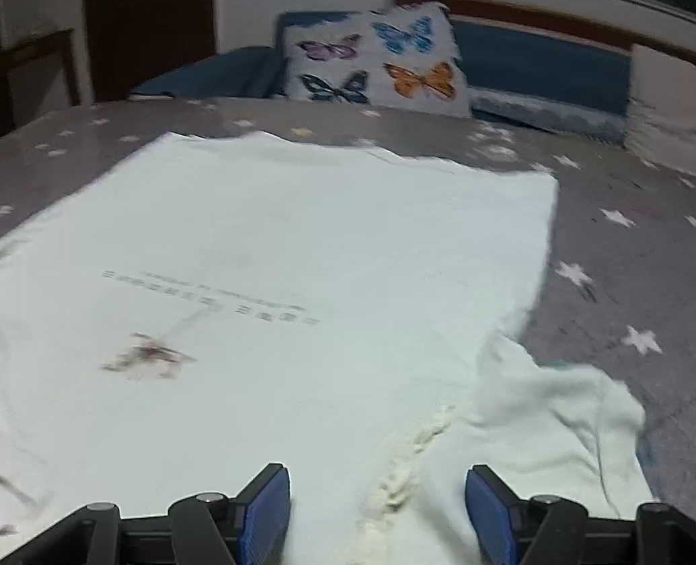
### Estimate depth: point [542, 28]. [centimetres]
180.4 centimetres

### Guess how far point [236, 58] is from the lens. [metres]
1.708 metres

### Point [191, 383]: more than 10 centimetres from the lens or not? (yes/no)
yes

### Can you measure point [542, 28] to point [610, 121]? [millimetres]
545 millimetres

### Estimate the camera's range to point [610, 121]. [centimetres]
158.8 centimetres

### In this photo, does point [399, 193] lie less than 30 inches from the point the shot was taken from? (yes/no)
yes

